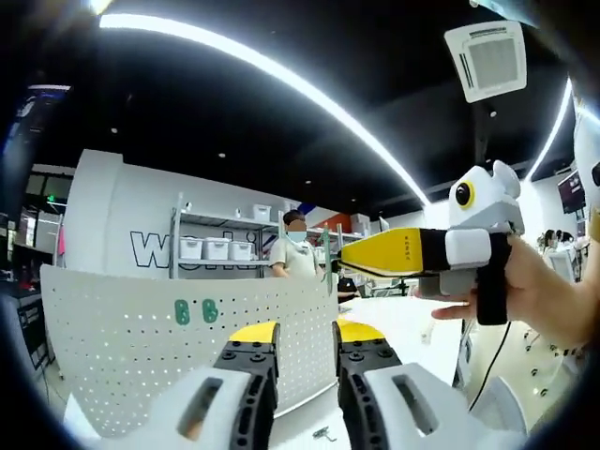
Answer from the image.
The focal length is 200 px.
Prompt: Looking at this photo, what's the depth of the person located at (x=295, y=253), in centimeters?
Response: 177.1

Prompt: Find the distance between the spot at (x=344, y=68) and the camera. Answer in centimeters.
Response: 140.2

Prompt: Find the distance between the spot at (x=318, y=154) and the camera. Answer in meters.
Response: 2.803

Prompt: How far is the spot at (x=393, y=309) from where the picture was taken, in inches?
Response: 52.7

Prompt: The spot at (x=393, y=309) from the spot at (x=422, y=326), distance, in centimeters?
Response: 72.1

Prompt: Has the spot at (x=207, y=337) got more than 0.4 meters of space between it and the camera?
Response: nope

